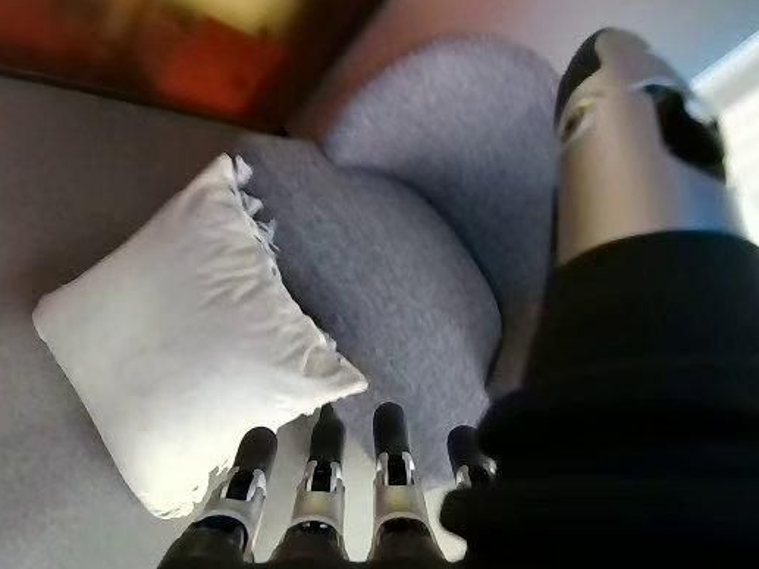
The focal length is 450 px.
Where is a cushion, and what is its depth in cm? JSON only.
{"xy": [187, 349], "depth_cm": 57.5}
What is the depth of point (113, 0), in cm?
94.3
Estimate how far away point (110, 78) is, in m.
1.08
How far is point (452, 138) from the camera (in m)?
0.98
